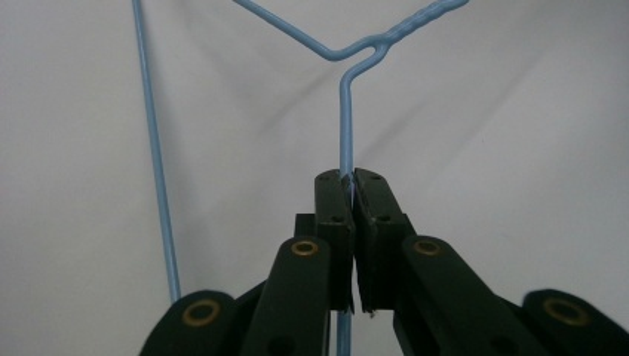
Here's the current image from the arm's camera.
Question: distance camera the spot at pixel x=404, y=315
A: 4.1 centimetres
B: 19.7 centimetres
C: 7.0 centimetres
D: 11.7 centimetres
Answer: C

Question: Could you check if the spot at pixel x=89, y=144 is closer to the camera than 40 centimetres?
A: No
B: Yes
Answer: B

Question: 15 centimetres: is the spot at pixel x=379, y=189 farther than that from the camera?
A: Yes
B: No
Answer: B

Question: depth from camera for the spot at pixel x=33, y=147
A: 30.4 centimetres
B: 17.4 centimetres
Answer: B

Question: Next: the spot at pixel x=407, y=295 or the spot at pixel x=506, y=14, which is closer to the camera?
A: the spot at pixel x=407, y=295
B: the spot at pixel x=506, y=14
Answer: A

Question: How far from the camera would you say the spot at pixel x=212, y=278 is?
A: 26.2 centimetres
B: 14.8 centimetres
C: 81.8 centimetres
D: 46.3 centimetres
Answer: B

